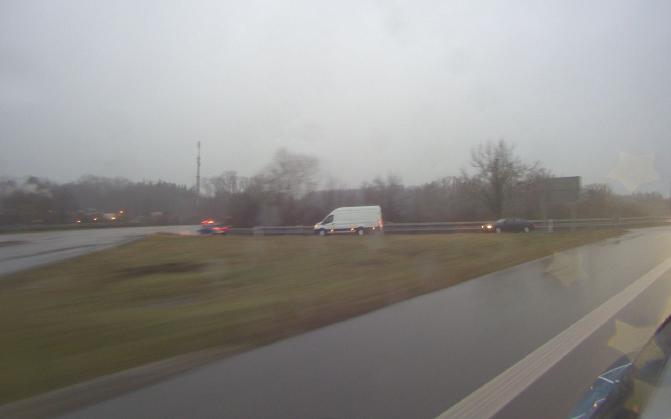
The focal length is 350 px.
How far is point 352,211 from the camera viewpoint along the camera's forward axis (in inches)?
1271

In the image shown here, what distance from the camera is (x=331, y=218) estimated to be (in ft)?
107

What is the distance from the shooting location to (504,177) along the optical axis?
4310cm

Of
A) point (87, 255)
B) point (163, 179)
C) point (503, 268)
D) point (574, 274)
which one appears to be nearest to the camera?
point (574, 274)

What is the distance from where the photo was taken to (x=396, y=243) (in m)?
16.8

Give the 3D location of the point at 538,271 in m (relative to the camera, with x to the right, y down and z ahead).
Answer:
(5.08, 1.55, 8.48)

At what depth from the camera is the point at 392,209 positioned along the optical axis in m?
42.4

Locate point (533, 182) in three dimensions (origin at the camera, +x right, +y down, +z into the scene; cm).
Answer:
(2273, -250, 3905)

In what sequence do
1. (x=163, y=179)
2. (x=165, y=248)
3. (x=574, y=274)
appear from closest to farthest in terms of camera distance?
(x=574, y=274) → (x=165, y=248) → (x=163, y=179)

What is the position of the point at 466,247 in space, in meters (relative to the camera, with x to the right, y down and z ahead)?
(5.50, 1.63, 14.14)

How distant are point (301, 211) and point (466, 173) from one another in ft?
71.3

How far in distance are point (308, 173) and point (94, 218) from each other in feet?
124

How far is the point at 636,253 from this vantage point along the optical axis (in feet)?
38.3

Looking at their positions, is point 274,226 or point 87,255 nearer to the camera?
point 87,255

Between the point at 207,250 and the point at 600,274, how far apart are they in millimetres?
14656

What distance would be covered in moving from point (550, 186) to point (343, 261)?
21787 mm

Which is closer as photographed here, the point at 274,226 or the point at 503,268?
the point at 503,268

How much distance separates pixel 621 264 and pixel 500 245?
6.12 m

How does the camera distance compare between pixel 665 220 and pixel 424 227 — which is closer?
pixel 424 227

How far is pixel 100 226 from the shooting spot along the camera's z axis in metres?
56.5

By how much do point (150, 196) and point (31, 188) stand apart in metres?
26.4

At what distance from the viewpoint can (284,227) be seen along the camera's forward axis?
45.0 m

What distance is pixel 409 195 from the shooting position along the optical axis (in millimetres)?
44491
